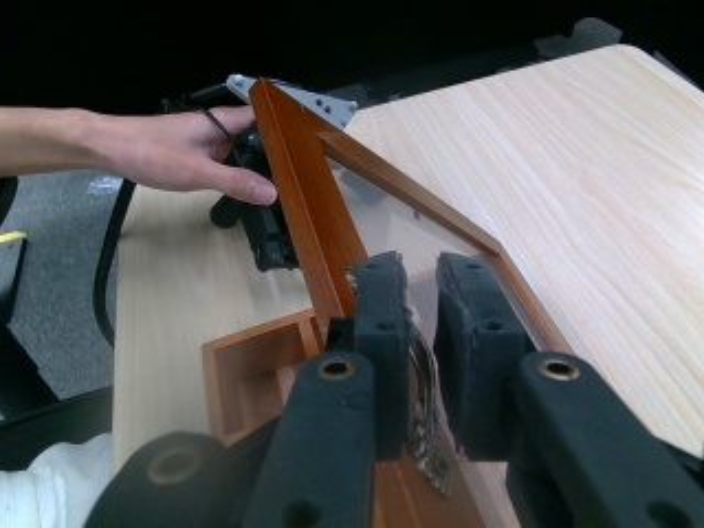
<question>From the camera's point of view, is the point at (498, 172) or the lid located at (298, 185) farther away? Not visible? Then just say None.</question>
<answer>I'd go with the point at (498, 172).</answer>
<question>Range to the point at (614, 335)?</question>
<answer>32.1cm or so.</answer>
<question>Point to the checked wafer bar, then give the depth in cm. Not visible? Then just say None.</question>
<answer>None</answer>
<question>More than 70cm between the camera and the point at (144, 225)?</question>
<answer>nope</answer>
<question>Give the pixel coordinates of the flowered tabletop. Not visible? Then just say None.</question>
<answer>None</answer>
